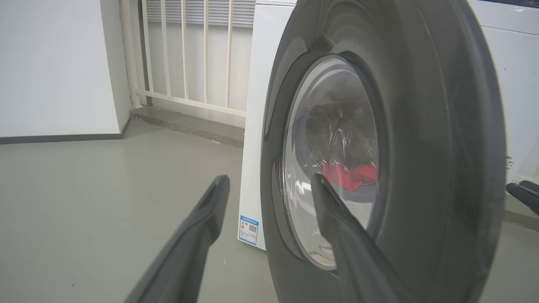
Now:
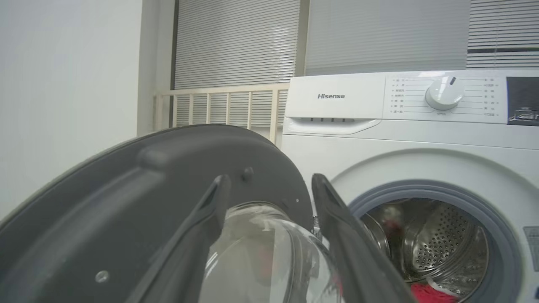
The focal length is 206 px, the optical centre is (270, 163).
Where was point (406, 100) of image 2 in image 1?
out of view
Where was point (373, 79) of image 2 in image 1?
out of view
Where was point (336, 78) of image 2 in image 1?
out of view
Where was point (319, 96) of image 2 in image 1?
out of view
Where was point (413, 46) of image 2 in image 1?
out of view
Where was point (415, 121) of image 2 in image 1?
out of view
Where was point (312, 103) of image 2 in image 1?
out of view
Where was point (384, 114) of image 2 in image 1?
out of view
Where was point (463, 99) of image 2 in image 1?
out of view
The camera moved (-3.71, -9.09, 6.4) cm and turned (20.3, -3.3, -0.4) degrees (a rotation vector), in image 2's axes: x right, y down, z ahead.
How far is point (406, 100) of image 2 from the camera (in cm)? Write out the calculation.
Same point in image 1: out of view, so can't triangulate
Estimated depth ≈ 37.9 cm
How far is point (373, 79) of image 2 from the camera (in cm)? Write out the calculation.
Same point in image 1: out of view, so can't triangulate
Estimated depth ≈ 40.5 cm
